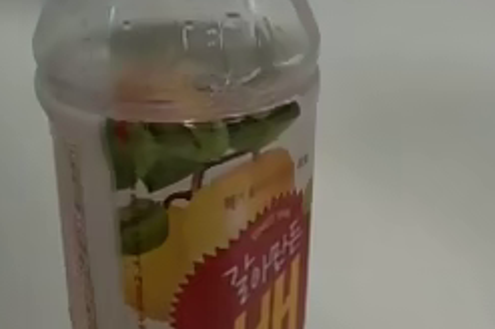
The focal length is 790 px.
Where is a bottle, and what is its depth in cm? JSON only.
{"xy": [177, 79], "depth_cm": 16.2}
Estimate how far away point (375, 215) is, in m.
0.39
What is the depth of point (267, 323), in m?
0.20
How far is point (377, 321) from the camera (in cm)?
32.1
